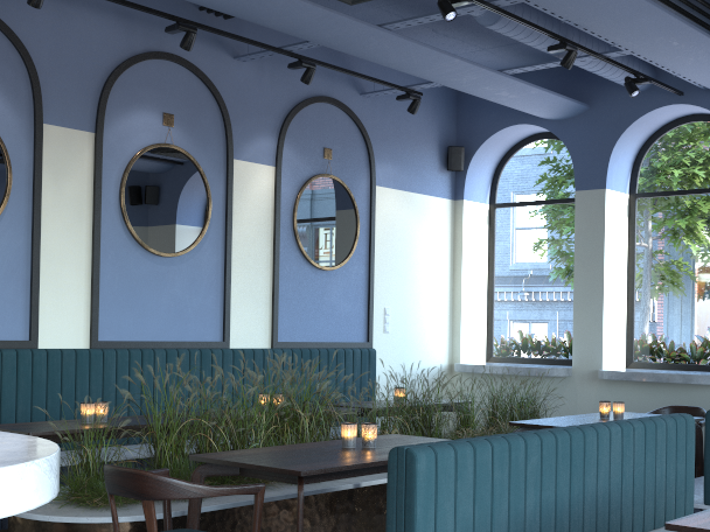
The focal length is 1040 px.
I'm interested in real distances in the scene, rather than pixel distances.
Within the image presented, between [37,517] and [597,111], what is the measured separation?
6.82 m

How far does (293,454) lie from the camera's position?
465 centimetres

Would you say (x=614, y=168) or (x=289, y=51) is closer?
(x=289, y=51)

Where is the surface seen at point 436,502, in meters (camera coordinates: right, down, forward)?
(0.26, 0.77, 3.33)

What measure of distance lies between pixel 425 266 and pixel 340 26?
3.60m

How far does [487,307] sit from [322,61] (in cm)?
328

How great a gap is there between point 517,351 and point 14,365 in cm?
552

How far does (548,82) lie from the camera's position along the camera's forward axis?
10096mm

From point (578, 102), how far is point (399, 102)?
170 centimetres

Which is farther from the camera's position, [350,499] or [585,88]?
[585,88]

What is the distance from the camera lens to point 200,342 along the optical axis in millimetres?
8092

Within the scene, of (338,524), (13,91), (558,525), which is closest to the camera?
(558,525)

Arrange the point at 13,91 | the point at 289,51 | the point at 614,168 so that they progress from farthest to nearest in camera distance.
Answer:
1. the point at 614,168
2. the point at 289,51
3. the point at 13,91

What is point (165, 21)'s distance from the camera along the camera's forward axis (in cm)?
797

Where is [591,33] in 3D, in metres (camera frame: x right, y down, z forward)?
(1.70, -1.67, 7.47)

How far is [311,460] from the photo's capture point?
4452 millimetres

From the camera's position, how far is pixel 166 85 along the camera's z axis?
796 cm

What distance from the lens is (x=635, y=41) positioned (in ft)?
23.9

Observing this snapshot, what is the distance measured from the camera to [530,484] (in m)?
3.76

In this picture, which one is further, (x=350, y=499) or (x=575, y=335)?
(x=575, y=335)

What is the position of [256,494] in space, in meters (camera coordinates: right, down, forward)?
(-0.38, 0.89, 4.01)

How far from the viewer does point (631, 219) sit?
9.94 metres

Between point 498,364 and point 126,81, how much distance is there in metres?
4.66
